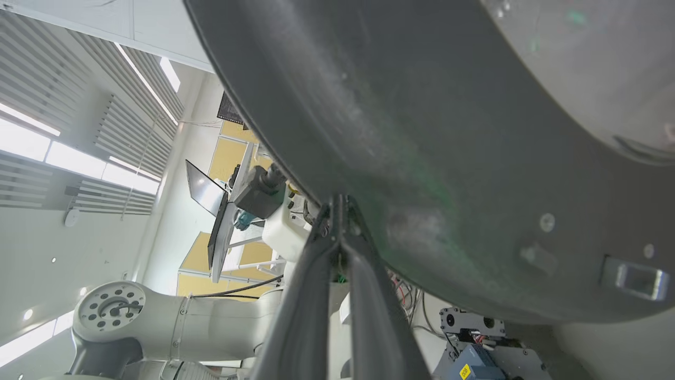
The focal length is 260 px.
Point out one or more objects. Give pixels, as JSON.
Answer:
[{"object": "dark door", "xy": [422, 132]}]

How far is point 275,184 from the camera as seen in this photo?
226 millimetres
